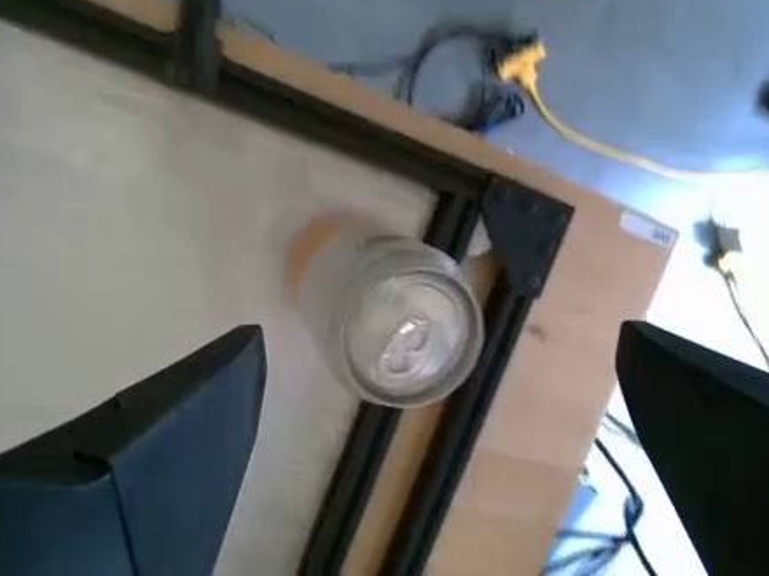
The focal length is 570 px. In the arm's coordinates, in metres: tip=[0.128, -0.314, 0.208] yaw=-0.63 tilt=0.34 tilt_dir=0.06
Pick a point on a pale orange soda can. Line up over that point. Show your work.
Pale orange soda can: at (399, 318)
Spot straight below the gripper: (351, 272)
Offset right in the picture ≈ 0.015 m
Offset up in the picture ≈ -0.015 m
Picture right, in the arm's axes = (cos(yaw), sin(yaw)) = (cos(-0.63), sin(-0.63)) = (0.808, -0.589)
Picture up, in the arm's axes = (-sin(yaw), cos(yaw)) = (0.589, 0.808)
Move = offset right · picture right + offset up · picture up = 0.015 · (0.808, -0.589) + (-0.015) · (0.589, 0.808) = (0.003, -0.021) m
Target = tip + move = (0.128, -0.314) + (0.003, -0.021) = (0.131, -0.335) m
Distance to move = √(0.003² + (-0.021)²) = 0.021 m
Already lined up (within 0.02 m)? 0.021 ≥ 0.02, so no
